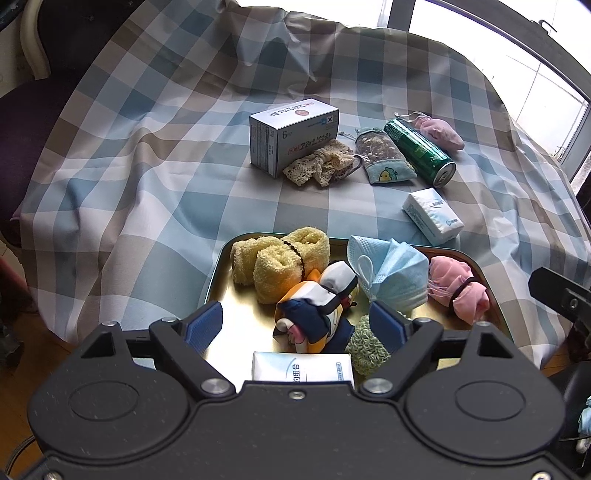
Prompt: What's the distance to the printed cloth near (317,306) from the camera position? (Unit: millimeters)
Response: 207 millimeters.

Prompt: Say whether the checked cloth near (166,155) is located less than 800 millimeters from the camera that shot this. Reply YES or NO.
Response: YES.

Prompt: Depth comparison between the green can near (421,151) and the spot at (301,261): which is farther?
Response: The green can near (421,151).

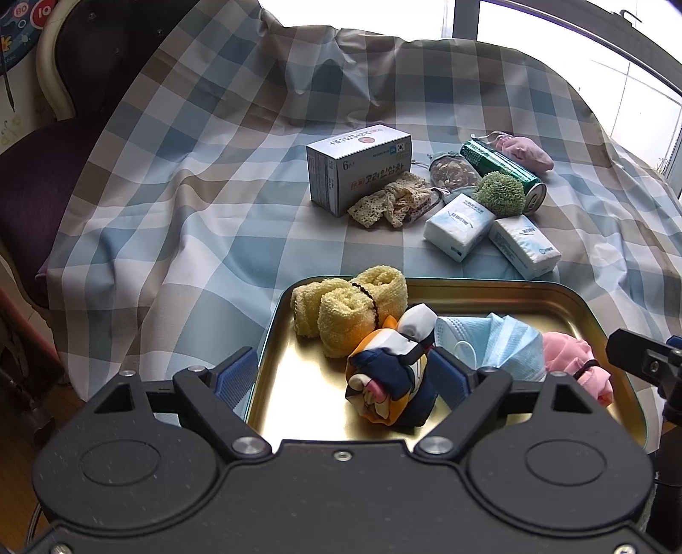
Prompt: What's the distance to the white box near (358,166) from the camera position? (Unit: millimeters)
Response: 342 millimeters.

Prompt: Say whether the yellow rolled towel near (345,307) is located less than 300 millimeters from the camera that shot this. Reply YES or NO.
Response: YES.

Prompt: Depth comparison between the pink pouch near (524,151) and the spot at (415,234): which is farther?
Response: The pink pouch near (524,151).

